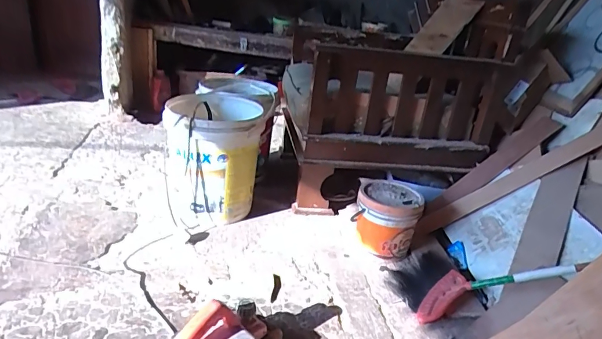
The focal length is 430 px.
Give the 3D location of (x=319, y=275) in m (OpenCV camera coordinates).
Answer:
(0.055, 0.306, 1.242)

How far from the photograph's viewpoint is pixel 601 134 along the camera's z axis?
1369mm

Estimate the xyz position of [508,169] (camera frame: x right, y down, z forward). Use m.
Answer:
(0.709, 0.001, 1.468)

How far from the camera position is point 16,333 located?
933 mm

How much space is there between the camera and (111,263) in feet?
3.888

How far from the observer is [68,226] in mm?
1291

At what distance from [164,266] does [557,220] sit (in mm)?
1117

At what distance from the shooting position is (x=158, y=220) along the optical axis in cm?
140.2

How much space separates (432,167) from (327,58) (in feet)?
1.891

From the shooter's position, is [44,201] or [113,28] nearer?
[44,201]

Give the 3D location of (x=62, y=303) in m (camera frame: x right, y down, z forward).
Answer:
(-0.574, 0.323, 1.033)

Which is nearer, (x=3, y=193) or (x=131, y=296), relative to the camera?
(x=131, y=296)

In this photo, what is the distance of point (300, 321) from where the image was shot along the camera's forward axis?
1.048m

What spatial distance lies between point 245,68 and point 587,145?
1900mm

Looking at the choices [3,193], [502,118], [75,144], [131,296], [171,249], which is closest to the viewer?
[131,296]

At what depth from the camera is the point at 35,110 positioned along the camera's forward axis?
2115 millimetres

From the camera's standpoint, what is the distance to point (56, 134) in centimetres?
188.6

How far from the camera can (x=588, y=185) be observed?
1279 millimetres

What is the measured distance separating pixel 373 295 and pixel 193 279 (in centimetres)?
49.3

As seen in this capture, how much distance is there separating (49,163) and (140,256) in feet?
2.201

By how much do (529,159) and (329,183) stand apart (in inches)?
27.04

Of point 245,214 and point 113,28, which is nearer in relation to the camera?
point 245,214

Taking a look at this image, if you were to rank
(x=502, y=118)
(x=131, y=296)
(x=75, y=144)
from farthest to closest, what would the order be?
(x=75, y=144) > (x=502, y=118) > (x=131, y=296)
